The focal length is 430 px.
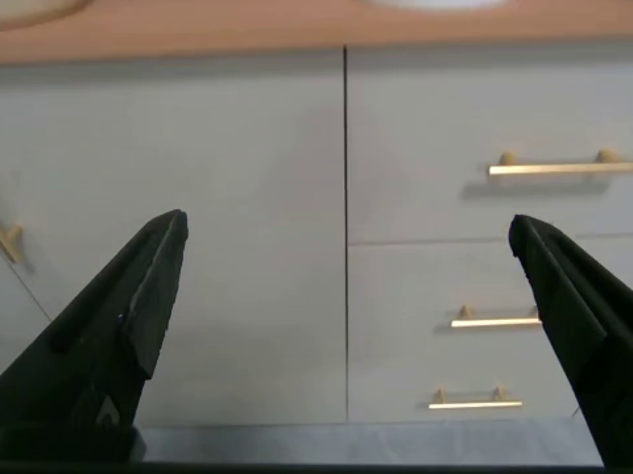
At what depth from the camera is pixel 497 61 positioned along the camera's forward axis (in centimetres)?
32.6

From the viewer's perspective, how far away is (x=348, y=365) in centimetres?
61.7

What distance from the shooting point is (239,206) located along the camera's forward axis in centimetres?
42.3

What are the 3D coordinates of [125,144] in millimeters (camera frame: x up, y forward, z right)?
(83, 377, -169)

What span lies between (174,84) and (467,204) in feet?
0.947

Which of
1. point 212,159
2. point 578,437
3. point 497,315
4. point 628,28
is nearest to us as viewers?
point 628,28

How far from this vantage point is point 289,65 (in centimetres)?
32.8

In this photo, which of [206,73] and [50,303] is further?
[50,303]

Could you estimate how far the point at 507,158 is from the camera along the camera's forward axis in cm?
38.4

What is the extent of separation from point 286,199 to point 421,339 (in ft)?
0.934

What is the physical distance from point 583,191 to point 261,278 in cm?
34.6

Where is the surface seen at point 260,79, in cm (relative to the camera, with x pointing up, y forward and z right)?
(12.4, 33.6, -4.5)

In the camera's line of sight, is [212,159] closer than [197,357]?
Yes

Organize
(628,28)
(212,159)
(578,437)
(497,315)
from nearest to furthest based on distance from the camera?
(628,28) → (212,159) → (497,315) → (578,437)

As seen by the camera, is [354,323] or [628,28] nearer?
[628,28]

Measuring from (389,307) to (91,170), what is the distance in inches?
14.10

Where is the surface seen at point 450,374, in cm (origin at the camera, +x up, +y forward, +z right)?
(-20.3, 62.6, 19.6)

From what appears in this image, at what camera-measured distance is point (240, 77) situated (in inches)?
13.15

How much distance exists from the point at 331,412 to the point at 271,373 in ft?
0.517

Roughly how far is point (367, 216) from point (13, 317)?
19.80 inches

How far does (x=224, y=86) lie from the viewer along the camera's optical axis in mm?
340

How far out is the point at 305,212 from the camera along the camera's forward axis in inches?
16.81

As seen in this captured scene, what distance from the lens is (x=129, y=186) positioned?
40.8 cm
